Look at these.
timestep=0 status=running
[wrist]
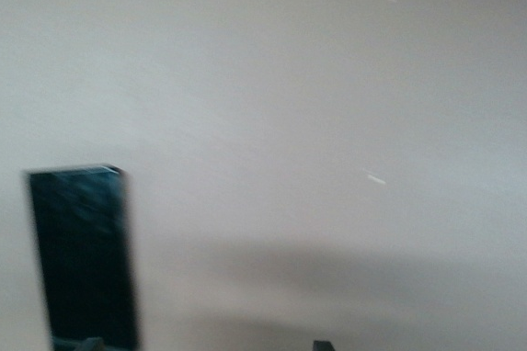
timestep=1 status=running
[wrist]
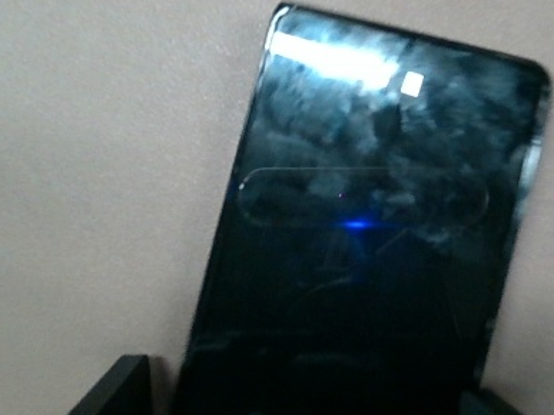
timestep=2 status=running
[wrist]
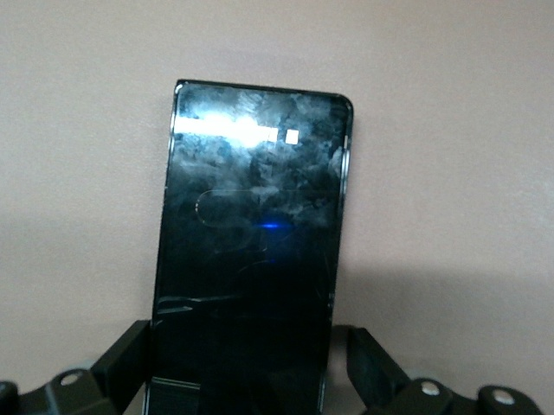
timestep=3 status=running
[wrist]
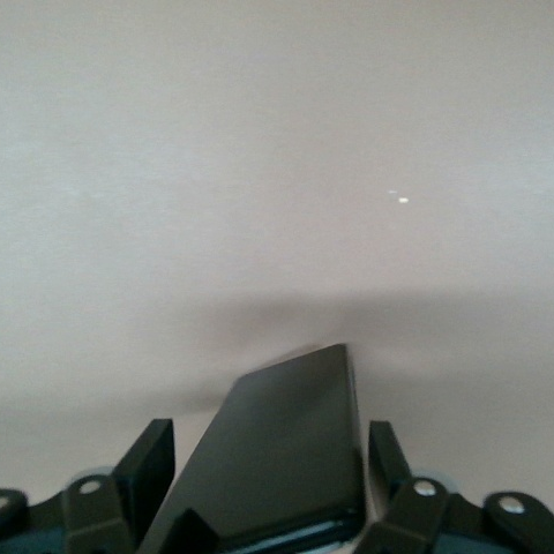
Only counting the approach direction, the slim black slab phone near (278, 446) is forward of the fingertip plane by 0.7in.
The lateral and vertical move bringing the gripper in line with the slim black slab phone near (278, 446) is 0.0in to the right and 0.4in down.
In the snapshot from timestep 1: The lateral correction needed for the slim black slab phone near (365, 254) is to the right.
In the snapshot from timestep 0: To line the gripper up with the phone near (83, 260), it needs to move 4.3in to the left.
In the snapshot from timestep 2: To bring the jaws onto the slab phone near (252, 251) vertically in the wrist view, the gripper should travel 1.9in up.
